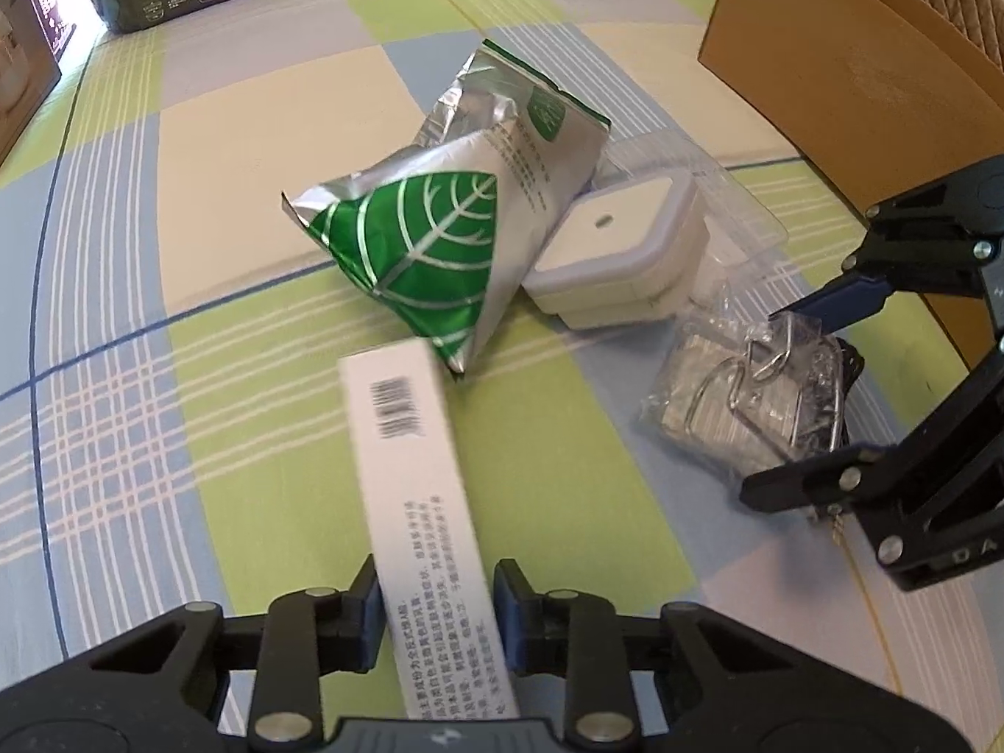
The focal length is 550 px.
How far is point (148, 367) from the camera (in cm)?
19.7
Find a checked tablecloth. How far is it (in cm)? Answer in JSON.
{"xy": [110, 425], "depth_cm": 18.8}
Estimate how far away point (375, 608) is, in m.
0.121
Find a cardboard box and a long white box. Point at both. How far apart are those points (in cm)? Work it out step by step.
Cardboard box: at (846, 93), depth ≈ 20.7 cm
Long white box: at (408, 483), depth ≈ 14.0 cm
Gap in the image plane ≈ 32.4 cm
Depth gap = 20.7 − 14.0 = 6.7 cm
Total distance = √(gap in the image plane² + depth gap²) = √(32.4² + 6.7²) = 33.1 cm
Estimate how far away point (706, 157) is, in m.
0.257
